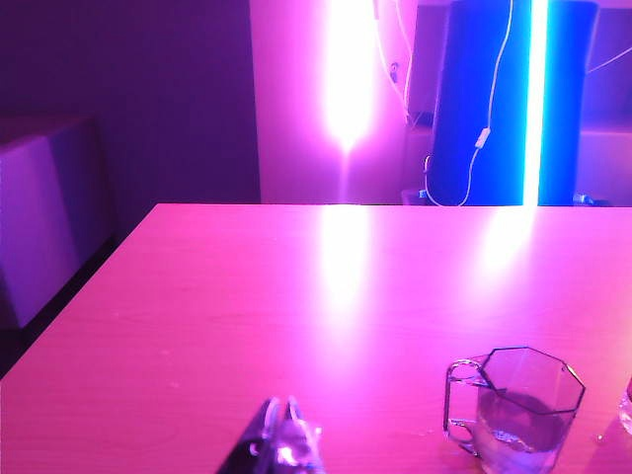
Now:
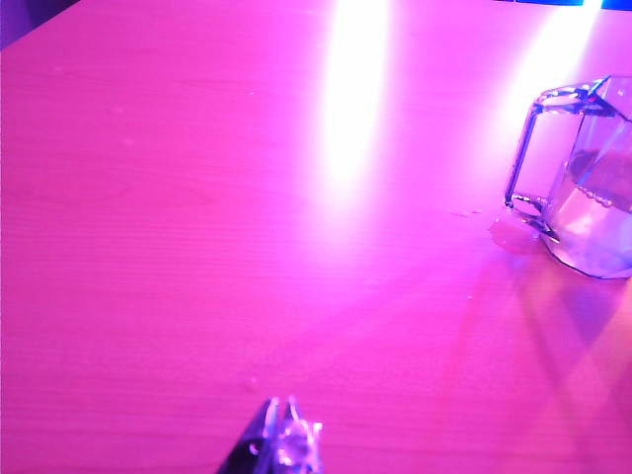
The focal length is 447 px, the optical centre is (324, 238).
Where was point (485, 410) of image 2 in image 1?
out of view
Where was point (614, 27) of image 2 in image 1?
[545, 226]
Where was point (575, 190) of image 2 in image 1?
[484, 428]
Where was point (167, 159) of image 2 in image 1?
[203, 398]
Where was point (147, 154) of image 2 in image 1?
[188, 394]
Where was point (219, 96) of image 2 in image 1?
[239, 330]
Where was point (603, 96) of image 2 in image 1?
[494, 361]
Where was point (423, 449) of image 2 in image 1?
out of view
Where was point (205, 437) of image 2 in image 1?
out of view
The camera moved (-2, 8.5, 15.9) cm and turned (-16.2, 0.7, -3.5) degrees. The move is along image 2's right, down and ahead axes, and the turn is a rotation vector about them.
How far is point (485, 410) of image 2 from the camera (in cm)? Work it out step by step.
Same point in image 1: out of view, so can't triangulate
Depth ~ 21.5 cm
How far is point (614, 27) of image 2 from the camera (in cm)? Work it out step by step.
Same point in image 1: (545, 226)
Lens distortion: small
Corrected for the turn = (545, 226) rotated by (16.2, -0.7, 3.5) degrees = (552, 110)
Parallax in y = 110 - 27 = 83 px
Pixels from centre = 110 - 238 = -128 px
Depth = (focal length * move down - pixels from centre * move ahead) / parallax = (447 * 8.5 - (-128) * 15.9) / 83 = (3799.5 - (-2035.2)) / 83 = 5834.7 / 83 = 70.3 cm
